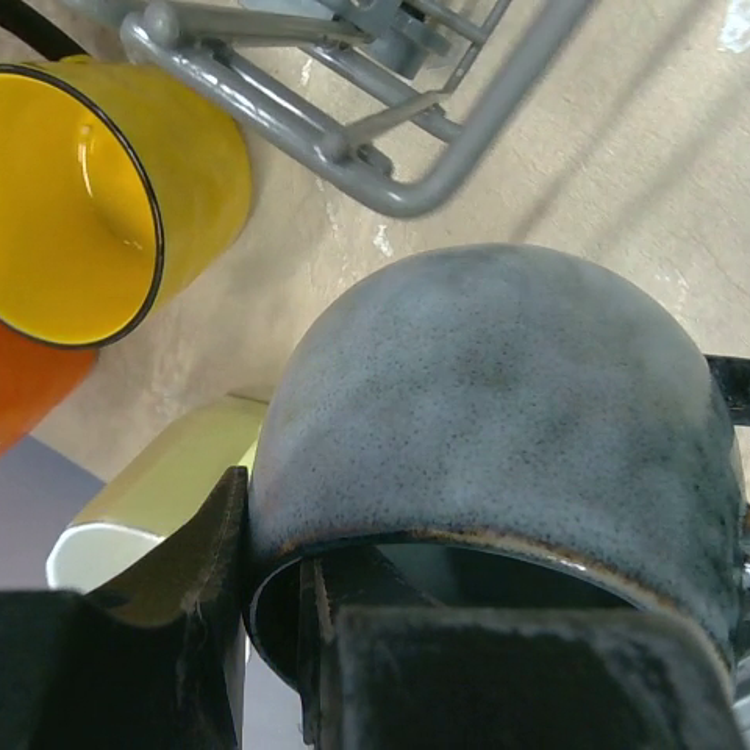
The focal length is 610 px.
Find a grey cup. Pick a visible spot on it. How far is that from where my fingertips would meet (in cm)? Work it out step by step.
Where the fingertips would meet: at (281, 482), depth ≈ 14.8 cm
Grey cup: at (500, 399), depth ≈ 8.8 cm
Forward = object depth - fingertip depth = 8.8 - 14.8 = -6.0 cm
Right of the fingertips ≈ 3.5 cm
Down from the fingertips ≈ -2.2 cm
Total distance = √(forward² + right² + down²) = √((-6.0)² + 3.5² + (-2.2)²) = 7.3 cm
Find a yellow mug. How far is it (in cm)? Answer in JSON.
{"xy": [83, 183], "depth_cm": 26.1}
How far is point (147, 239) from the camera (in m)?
0.269
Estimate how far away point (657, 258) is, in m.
0.223
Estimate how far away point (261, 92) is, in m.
0.078
